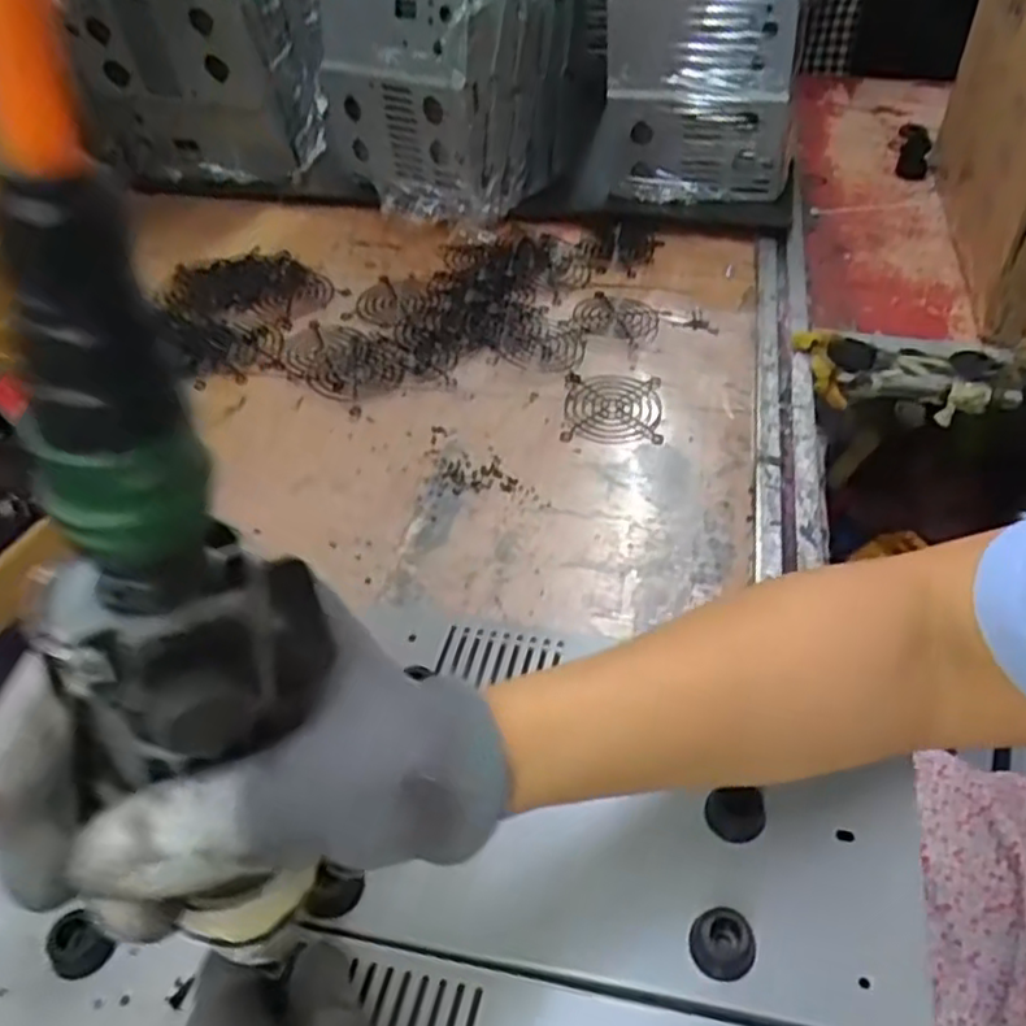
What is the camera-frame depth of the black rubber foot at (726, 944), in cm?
31.4
